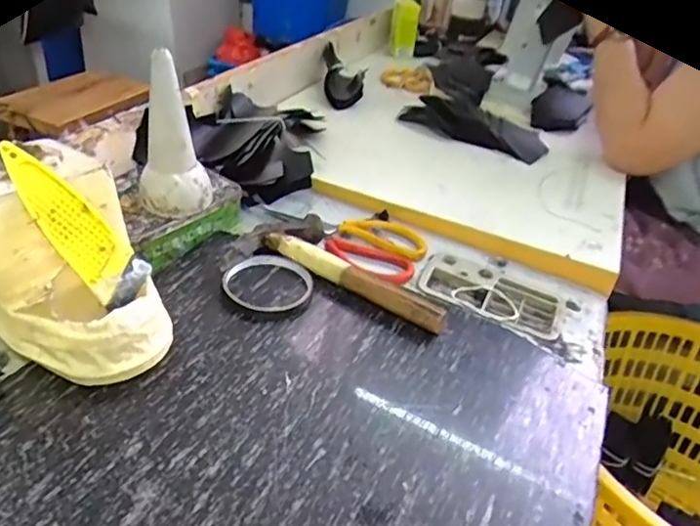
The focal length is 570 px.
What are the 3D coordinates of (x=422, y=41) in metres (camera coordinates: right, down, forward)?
(0.191, -0.584, 1.494)

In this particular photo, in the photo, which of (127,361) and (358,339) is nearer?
(127,361)

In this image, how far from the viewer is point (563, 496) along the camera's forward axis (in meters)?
0.388

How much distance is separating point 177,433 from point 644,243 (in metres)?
0.954

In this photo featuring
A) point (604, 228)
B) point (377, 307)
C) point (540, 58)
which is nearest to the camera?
point (377, 307)

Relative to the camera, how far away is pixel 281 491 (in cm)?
36.1

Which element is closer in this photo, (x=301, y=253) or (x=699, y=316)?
(x=301, y=253)

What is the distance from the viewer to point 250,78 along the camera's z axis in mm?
850

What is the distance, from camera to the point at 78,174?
424 millimetres

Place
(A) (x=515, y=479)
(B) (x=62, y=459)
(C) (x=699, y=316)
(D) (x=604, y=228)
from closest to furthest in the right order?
(B) (x=62, y=459) < (A) (x=515, y=479) < (D) (x=604, y=228) < (C) (x=699, y=316)

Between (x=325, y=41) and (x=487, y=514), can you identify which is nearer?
(x=487, y=514)

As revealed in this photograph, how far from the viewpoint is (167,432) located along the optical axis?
383 mm

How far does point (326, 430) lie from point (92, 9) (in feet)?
7.398

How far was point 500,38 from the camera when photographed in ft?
5.438

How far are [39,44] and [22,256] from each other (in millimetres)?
2100

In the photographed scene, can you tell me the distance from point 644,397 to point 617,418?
65 millimetres

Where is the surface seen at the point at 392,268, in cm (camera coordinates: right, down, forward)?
(4.6, 0.6, 61.3)

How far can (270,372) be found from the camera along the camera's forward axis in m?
0.440

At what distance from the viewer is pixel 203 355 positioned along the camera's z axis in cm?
44.4

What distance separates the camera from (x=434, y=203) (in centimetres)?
101.7

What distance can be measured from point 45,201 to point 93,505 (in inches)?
8.00

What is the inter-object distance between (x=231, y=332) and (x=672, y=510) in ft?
2.826

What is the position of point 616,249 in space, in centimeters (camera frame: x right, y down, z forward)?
(36.0, -1.8, 76.5)
